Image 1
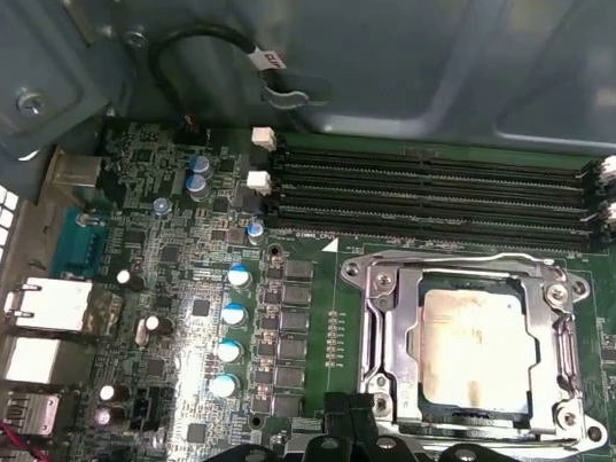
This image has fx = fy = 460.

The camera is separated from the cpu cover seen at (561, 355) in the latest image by 169 mm.
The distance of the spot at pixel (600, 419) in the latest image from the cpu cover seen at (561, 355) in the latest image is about 28 mm.
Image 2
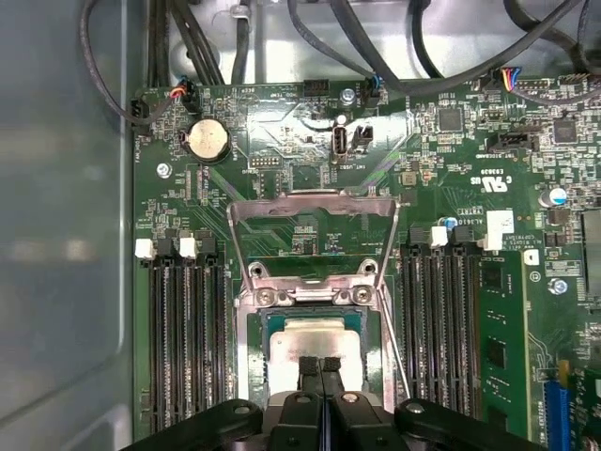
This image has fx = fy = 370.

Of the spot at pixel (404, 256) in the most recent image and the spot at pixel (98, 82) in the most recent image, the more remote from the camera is the spot at pixel (404, 256) in the most recent image.
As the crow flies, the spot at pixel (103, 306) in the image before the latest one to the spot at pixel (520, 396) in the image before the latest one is 155 mm.
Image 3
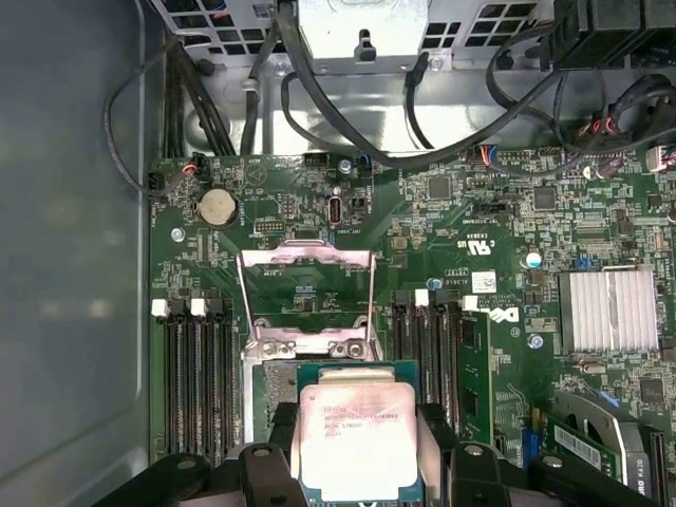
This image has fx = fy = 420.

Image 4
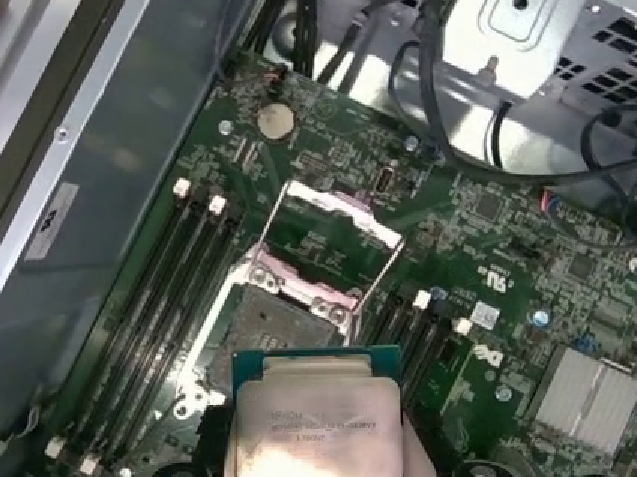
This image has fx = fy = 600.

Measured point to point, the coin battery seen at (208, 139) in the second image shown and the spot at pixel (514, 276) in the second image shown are 151 mm apart.
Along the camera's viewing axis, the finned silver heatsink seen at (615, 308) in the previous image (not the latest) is 213 mm out.
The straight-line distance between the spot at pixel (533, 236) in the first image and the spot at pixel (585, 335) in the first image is 44 mm.
